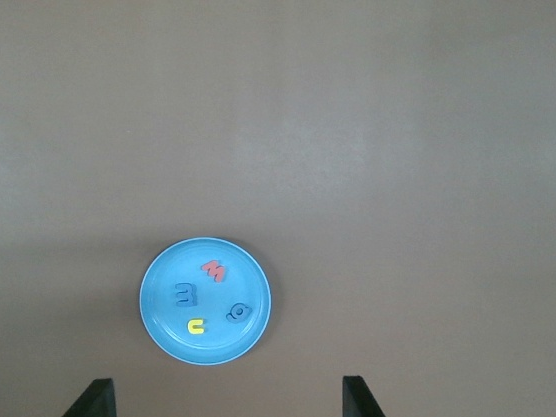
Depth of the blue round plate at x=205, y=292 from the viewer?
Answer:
60.0cm
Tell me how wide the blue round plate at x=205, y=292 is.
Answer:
19.6cm
